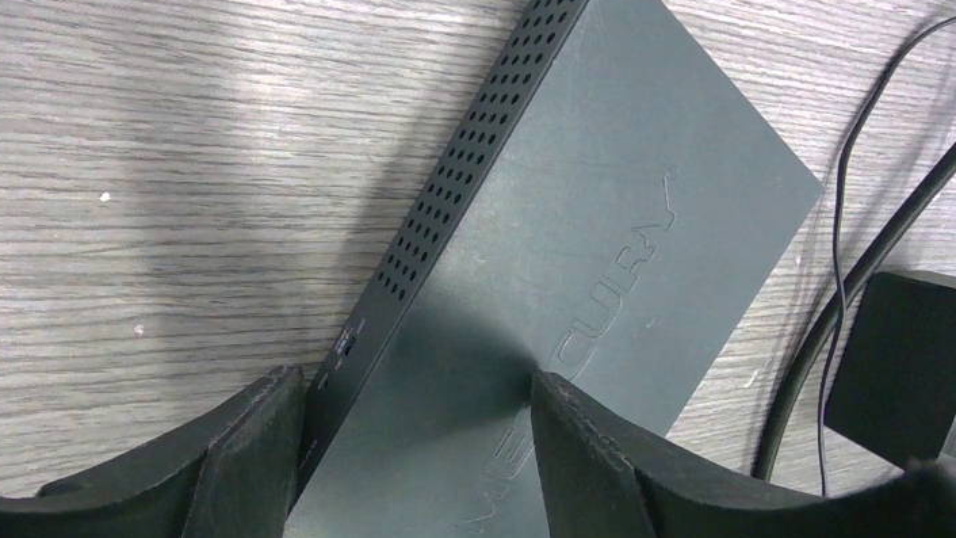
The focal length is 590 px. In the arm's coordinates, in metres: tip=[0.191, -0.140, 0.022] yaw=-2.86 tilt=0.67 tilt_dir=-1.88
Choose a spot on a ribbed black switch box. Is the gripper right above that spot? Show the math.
Ribbed black switch box: pixel (913, 401)
Going straight down, the gripper lands at: (415, 380)
Gap right in the image ≈ 0.197 m
Gap up in the image ≈ -0.040 m
Image right, in the arm's axes = (cos(yaw), sin(yaw)) = (cos(-2.86), sin(-2.86)) = (-0.961, -0.278)
Image up, in the arm's axes = (-sin(yaw), cos(yaw)) = (0.278, -0.961)
Move = gap right · image right + gap up · image up = 0.197 · (-0.961, -0.278) + (-0.040) · (0.278, -0.961) = (-0.200, -0.016) m
Target = tip + move = (0.191, -0.140) + (-0.200, -0.016) = (-0.009, -0.156) m
Distance to move = √((-0.200)² + (-0.016)²) = 0.201 m
Lined up (within 0.02 m)? 0.201 ≥ 0.02, so no
